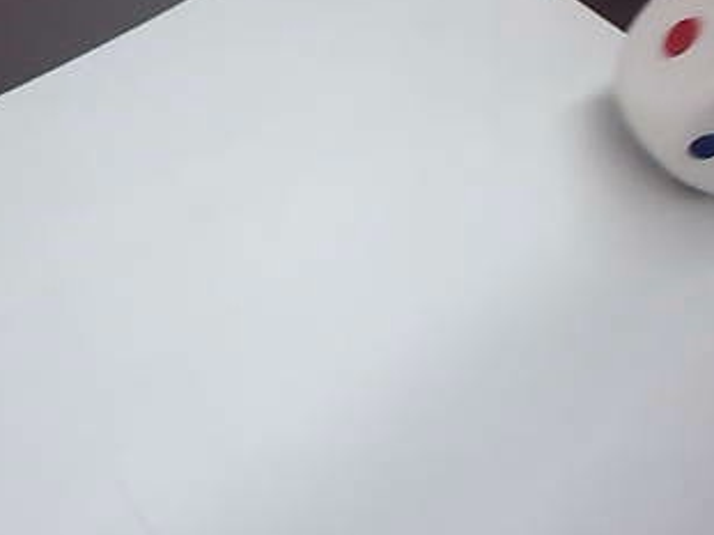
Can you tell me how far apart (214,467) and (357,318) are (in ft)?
0.294

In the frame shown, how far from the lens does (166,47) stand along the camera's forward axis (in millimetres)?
510

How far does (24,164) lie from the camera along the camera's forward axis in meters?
0.450

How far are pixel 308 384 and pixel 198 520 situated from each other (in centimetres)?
7.0

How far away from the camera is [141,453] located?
378 mm

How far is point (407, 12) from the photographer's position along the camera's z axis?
56.2cm

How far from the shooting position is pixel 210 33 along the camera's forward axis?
1.713 ft

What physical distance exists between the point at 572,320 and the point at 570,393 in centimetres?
3.7

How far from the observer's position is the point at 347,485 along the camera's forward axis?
385 mm

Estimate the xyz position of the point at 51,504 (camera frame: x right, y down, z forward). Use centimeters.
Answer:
(-10.5, 8.1, 36.0)

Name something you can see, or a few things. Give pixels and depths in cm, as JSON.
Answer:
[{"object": "table", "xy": [237, 345], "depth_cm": 41.3}]

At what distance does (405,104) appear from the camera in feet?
1.696

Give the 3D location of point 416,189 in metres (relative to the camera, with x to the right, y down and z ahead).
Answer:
(0.028, -0.036, 0.483)

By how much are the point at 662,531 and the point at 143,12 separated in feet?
2.505

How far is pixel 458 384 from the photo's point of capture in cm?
42.1

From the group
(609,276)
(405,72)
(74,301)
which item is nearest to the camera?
(74,301)

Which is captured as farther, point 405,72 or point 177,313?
point 405,72

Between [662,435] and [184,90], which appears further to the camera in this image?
[184,90]
